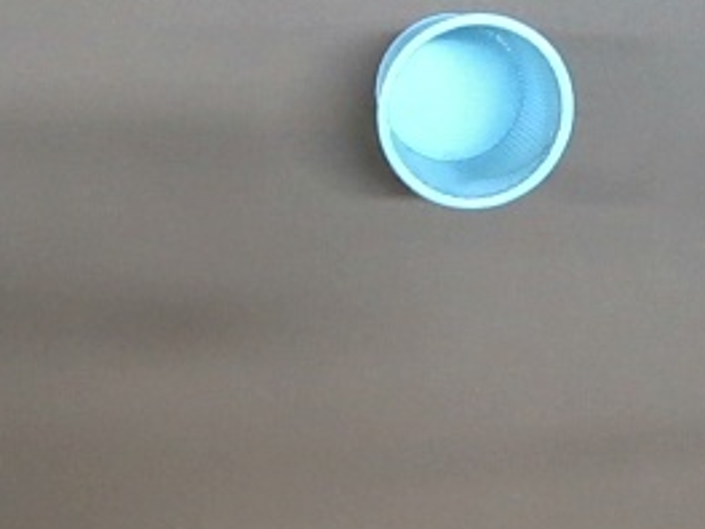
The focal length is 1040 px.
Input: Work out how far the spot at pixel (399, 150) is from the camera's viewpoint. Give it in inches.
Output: I'd say 20.2 in.
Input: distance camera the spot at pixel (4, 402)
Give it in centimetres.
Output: It's about 62.0 cm away.
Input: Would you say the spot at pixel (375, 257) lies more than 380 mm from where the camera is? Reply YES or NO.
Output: YES
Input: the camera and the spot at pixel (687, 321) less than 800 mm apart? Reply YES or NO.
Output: YES
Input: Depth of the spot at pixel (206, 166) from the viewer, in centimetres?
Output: I'd say 58.2 cm.
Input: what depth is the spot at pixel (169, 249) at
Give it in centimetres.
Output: Somewhere near 59.4 cm.
